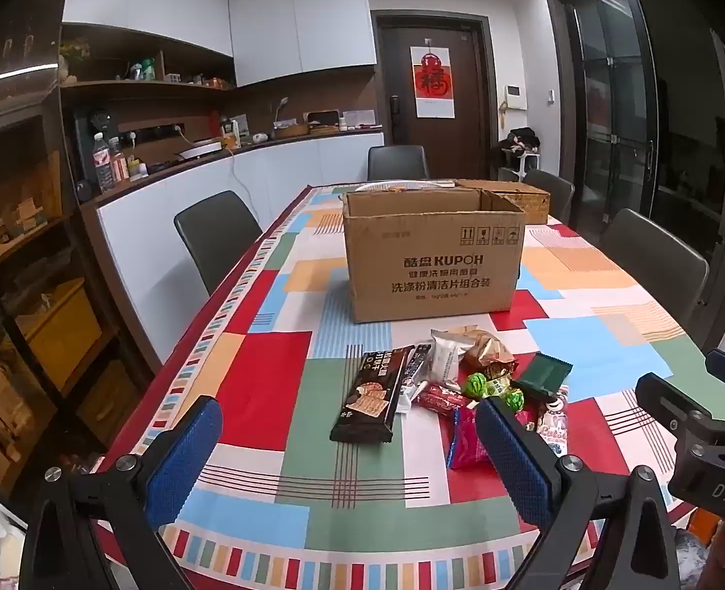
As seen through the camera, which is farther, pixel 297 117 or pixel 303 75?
pixel 297 117

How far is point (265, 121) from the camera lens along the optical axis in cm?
208.3

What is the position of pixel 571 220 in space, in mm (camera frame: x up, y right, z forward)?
(556, 1507, 1793)

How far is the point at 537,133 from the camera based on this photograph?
1.881m

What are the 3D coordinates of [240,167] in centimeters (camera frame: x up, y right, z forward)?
(78.4, -72.8, 165.0)

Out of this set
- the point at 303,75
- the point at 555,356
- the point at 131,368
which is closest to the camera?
the point at 555,356

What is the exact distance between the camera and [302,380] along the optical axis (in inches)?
13.13

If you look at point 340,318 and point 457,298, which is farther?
point 340,318

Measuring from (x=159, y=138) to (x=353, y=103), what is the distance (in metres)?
1.415

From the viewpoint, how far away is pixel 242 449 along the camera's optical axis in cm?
25.2

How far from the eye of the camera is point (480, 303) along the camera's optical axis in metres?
0.402

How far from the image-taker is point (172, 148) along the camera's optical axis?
1.480m

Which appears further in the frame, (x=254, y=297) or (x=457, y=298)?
(x=254, y=297)

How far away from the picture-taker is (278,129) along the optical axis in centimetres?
200.4

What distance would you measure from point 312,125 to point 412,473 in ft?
7.628

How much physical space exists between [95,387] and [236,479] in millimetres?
1007

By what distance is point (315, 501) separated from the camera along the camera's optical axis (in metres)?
0.208

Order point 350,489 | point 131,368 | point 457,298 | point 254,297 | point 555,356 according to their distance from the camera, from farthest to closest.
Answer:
point 131,368 → point 254,297 → point 457,298 → point 555,356 → point 350,489

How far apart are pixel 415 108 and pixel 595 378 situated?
2.536 m

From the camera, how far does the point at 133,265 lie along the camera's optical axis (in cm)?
81.9

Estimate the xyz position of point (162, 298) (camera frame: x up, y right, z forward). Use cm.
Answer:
(-0.6, -74.4, 97.5)

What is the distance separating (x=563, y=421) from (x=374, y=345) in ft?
0.780

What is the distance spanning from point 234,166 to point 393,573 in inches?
73.70
